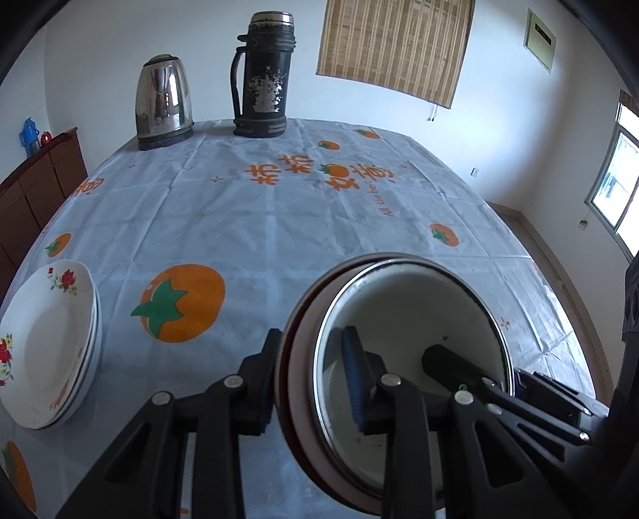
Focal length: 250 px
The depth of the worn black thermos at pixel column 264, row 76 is 15.7 in.
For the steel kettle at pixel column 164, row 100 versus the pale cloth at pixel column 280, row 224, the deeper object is the steel kettle.
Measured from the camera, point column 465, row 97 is 55.6 in away.
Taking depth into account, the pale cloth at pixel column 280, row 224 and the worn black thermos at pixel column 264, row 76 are 15.4 in apart.
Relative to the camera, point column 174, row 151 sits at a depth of 17.1 in.
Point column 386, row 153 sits 21.6 in from the camera.
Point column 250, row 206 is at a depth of 12.3 in.
